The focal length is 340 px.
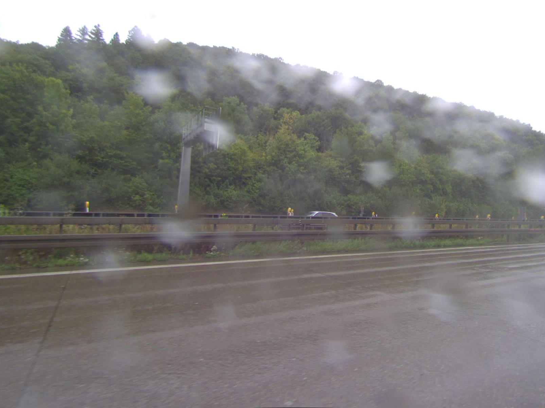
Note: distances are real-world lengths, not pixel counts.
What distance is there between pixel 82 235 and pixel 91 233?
75cm

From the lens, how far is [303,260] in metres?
11.5

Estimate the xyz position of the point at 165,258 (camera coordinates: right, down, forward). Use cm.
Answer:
(-300, 146, 964)

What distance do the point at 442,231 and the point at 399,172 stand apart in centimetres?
3898

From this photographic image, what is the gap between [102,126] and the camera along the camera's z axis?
36.1m

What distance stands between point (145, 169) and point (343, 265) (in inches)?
1113

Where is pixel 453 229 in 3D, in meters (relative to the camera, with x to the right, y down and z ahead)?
(8.79, 1.20, 15.73)

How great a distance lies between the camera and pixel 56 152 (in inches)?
1278

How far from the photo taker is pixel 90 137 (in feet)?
105

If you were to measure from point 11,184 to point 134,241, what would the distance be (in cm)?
2545

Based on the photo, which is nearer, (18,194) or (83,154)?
(18,194)

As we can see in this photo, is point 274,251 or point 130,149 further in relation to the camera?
point 130,149

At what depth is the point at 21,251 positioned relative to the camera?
27.1ft

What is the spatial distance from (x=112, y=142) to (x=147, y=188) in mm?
5555

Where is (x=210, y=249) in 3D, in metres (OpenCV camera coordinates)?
(-1.82, 1.31, 10.10)

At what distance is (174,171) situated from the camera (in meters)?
36.2

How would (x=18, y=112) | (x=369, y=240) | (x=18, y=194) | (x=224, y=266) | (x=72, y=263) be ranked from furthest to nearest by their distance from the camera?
(x=18, y=112)
(x=18, y=194)
(x=369, y=240)
(x=224, y=266)
(x=72, y=263)

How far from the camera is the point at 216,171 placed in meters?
37.7

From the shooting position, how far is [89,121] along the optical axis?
38612mm

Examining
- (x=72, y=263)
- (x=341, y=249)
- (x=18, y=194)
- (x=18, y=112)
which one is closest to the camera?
(x=72, y=263)

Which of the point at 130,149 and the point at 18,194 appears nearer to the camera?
the point at 18,194

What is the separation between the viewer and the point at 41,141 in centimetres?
3205

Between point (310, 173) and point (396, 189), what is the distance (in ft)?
41.1
